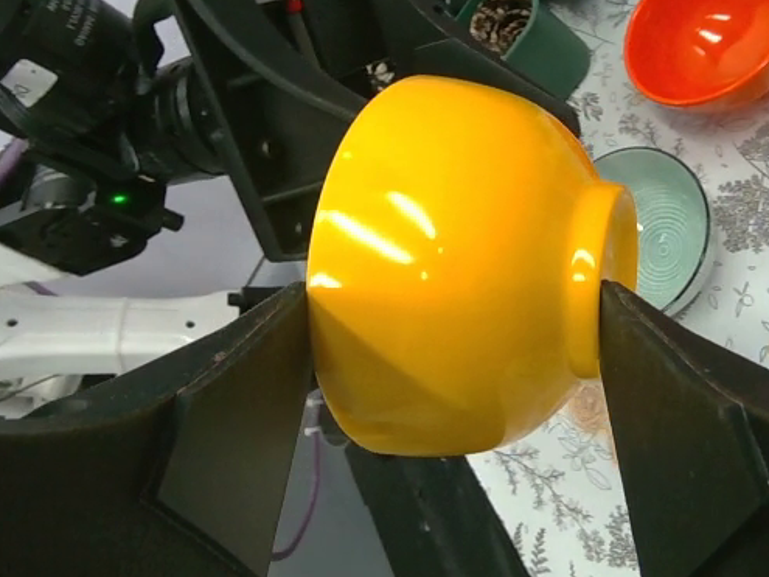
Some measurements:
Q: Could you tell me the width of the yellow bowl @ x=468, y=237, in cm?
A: It's about 6.6cm across.
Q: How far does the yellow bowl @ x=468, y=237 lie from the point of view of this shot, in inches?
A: The depth is 5.2in.
